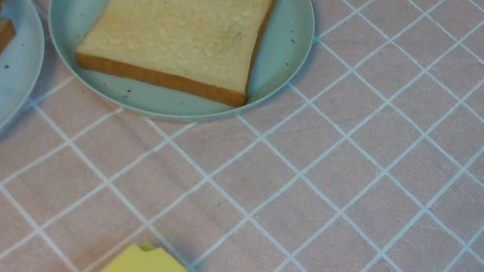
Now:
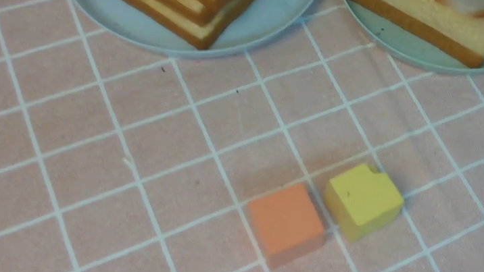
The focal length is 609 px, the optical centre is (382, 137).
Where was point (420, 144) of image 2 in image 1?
[201, 200]
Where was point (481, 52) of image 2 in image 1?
[240, 89]
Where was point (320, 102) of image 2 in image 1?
[77, 188]
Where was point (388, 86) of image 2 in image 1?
[151, 149]
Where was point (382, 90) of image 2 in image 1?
[146, 155]
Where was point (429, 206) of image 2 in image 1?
[225, 263]
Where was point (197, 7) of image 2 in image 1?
out of view
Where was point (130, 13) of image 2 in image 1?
out of view
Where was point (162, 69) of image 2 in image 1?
out of view
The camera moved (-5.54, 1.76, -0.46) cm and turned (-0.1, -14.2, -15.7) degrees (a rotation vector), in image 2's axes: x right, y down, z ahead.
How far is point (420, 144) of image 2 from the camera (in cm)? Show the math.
Match in image 1: (201, 200)
Lens distortion: small
With the camera's turn undone = (201, 200) rotated by (0.1, 14.2, 15.7) degrees = (346, 167)
Parallax in x = 346 - 420 = -74 px
Pixels from centre = 346 - 382 = -36 px
Depth = (focal length * move right - pixels from centre * move ahead) / parallax = (609 * (-5.54) - (-36) * (-0.46)) / (-74) = (-3373.86 - 16.56) / (-74) = -3390.42 / (-74) = 45.8 cm
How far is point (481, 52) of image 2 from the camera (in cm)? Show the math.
Match in image 1: (240, 89)
Lens distortion: small
With the camera's turn undone = (240, 89) rotated by (0.1, 14.2, 15.7) degrees = (409, 74)
Parallax in x = 409 - 481 = -72 px
Pixels from centre = 409 - 382 = 27 px
Depth = (focal length * move right - pixels from centre * move ahead) / parallax = (609 * (-5.54) - 27 * (-0.46)) / (-72) = (-3373.86 - (-12.42)) / (-72) = -3361.44 / (-72) = 46.7 cm
